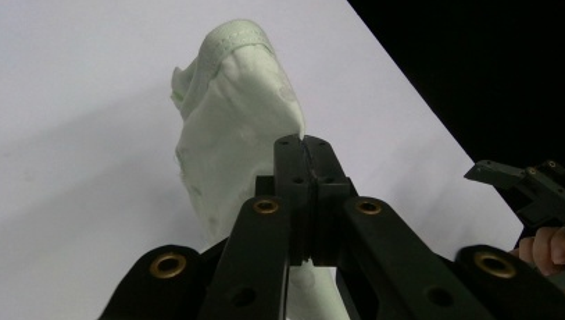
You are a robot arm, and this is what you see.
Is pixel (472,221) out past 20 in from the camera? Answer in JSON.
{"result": false}

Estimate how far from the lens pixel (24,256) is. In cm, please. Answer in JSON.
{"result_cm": 17.9}

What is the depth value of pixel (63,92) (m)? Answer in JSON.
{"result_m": 0.219}

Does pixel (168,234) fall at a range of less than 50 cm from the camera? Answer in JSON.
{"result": true}

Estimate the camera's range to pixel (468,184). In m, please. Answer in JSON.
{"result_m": 0.400}

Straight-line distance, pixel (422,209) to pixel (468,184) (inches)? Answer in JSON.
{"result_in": 4.1}

